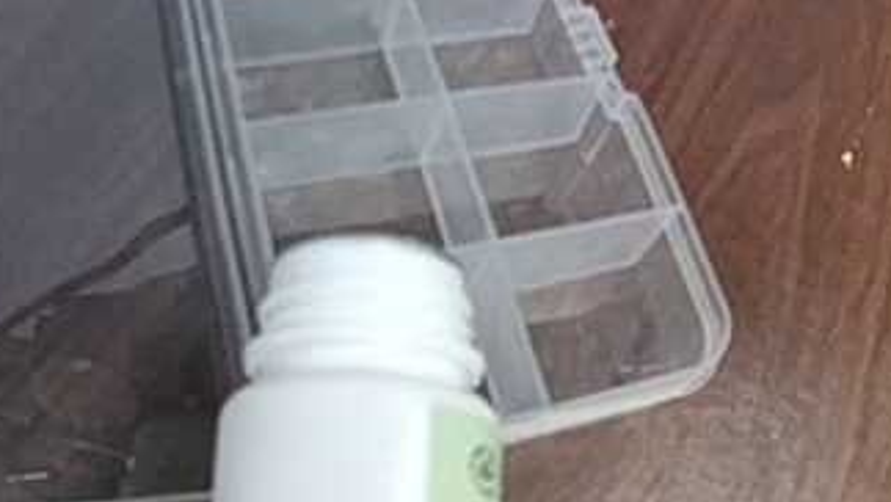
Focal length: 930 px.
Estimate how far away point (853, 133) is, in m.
0.17
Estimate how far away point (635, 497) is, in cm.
13.0
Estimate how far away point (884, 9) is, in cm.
19.0
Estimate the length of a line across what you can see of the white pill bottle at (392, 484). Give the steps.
Actual size ≈ 2.7 cm
Edges: (216, 480), (500, 487)
Size in the image = sqrt((500 - 216)^2 + (487 - 480)^2) = 284 px
